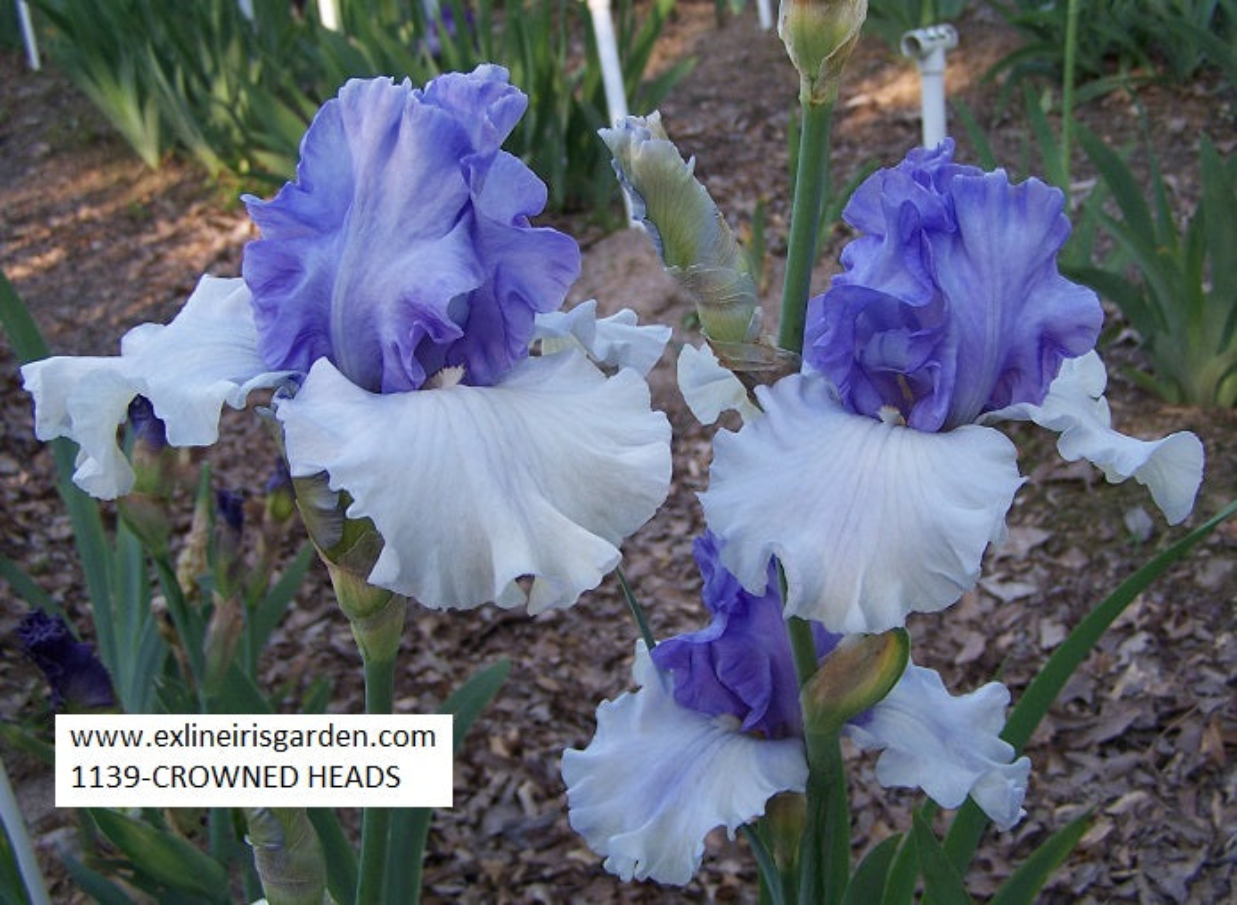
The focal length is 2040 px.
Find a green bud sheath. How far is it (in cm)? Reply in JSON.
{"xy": [685, 227], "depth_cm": 50.7}
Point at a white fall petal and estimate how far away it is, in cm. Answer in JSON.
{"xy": [491, 478], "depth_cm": 47.1}
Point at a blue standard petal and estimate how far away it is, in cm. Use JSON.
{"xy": [407, 237], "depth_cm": 50.3}
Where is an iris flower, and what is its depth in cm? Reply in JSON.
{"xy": [409, 355], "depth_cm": 50.2}
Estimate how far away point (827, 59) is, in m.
0.510
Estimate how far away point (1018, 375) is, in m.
0.523
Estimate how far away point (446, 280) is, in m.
0.497
